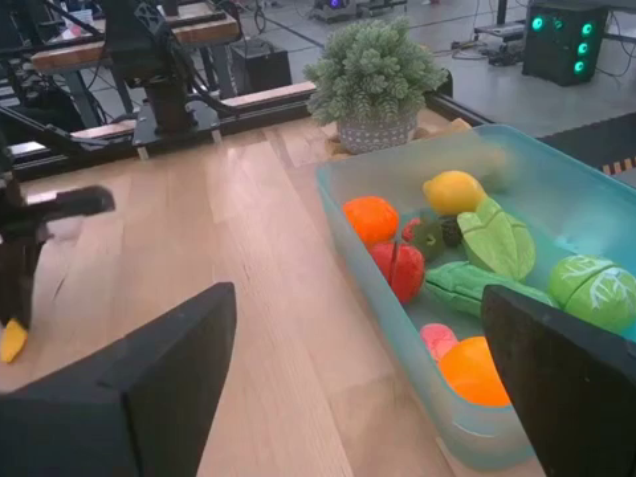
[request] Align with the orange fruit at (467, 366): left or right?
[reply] right
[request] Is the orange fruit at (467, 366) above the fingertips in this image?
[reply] no
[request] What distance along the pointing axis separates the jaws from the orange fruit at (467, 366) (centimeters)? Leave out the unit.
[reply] 8.4
